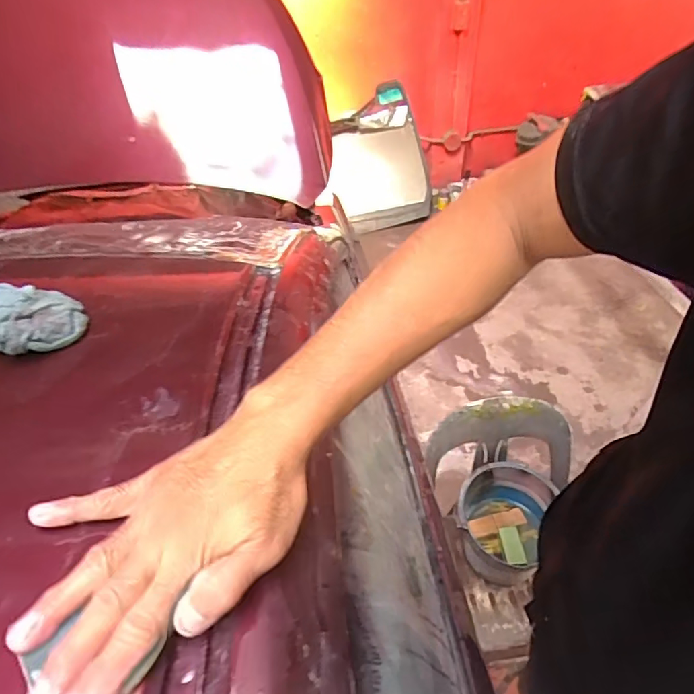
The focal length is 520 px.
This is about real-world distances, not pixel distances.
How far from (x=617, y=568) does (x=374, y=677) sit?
206 mm

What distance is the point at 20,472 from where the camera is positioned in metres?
0.39

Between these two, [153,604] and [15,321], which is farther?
[15,321]

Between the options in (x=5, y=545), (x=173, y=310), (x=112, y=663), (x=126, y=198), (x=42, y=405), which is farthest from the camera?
(x=126, y=198)

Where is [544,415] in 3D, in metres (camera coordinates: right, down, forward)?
(0.507, 0.177, 1.323)

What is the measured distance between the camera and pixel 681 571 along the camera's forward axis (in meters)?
0.28

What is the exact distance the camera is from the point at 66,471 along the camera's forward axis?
0.39 meters

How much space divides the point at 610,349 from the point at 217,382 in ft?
7.91

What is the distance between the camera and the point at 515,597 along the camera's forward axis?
1340 millimetres

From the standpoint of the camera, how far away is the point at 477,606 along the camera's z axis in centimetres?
133.1

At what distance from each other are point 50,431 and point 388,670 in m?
0.34

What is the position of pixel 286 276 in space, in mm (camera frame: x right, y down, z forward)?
(-75, -87, 652)

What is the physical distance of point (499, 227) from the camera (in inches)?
14.10

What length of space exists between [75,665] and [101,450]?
16.1cm

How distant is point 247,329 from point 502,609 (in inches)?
45.46

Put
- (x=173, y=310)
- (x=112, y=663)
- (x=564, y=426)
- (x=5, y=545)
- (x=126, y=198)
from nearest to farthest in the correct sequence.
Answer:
(x=112, y=663), (x=5, y=545), (x=173, y=310), (x=564, y=426), (x=126, y=198)

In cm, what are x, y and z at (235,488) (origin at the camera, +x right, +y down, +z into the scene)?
(-6.9, 8.9, 32.9)

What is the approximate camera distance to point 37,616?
300 millimetres

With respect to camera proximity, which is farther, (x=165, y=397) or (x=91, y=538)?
(x=165, y=397)

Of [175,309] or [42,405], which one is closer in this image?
[42,405]

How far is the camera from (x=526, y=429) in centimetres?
133.2

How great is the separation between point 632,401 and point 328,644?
2243mm

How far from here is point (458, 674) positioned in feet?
2.11
